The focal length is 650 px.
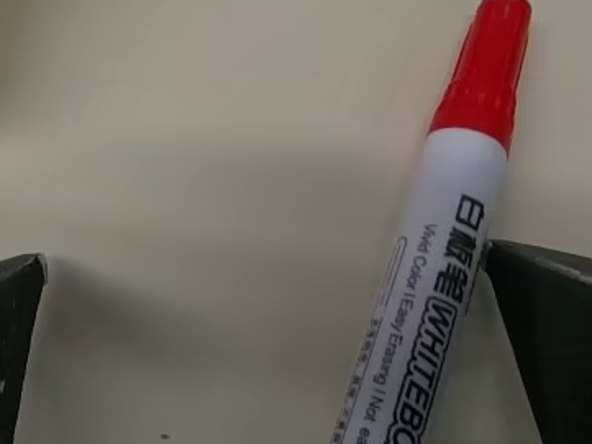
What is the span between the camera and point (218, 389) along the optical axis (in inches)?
4.06

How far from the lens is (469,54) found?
0.353 ft

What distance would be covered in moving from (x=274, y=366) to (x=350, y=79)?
51 mm

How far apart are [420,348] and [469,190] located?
0.081 ft

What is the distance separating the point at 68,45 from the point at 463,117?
0.068m

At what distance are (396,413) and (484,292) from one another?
0.030 metres

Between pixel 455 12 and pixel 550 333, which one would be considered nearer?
pixel 550 333

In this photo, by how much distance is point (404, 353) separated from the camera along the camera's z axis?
95mm

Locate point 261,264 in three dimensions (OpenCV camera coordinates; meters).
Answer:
(-0.006, 0.007, 0.110)

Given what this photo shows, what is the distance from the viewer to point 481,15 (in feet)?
0.361

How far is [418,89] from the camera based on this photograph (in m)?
0.115

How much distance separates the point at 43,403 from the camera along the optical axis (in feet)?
0.322

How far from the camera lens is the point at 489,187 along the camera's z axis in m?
0.102

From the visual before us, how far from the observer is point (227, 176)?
0.110m

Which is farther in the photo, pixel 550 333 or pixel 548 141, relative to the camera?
pixel 548 141

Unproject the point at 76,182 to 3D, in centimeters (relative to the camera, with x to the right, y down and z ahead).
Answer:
(-3.9, -0.7, 10.9)

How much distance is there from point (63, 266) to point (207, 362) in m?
0.030

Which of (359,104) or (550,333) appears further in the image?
(359,104)

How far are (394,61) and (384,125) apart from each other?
0.012 meters

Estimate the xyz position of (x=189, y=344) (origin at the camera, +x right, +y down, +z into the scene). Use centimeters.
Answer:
(-1.8, 2.0, 10.4)

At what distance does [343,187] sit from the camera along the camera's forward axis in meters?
0.112
